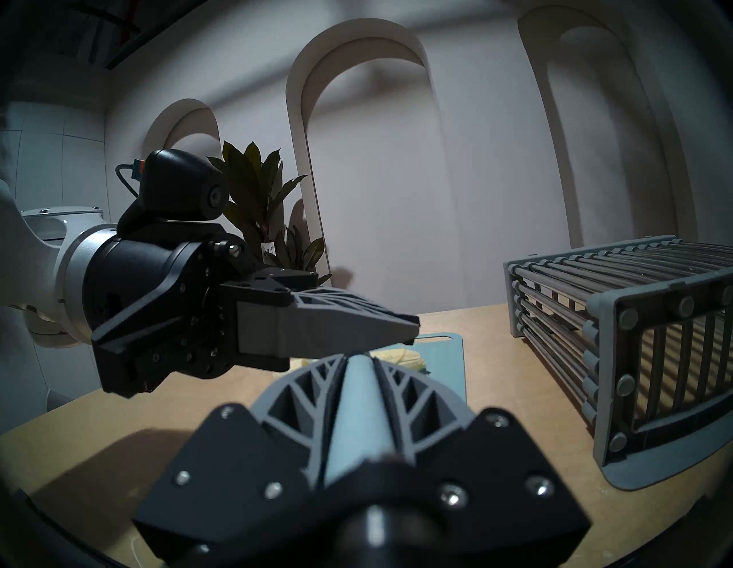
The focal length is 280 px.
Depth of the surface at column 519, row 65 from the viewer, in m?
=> The depth is 1.153 metres.
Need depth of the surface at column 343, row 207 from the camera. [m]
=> That's 1.675 metres.
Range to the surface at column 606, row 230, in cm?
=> That's 131.1 centimetres.
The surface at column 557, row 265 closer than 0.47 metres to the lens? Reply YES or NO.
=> YES.
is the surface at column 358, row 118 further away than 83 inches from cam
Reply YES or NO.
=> NO.
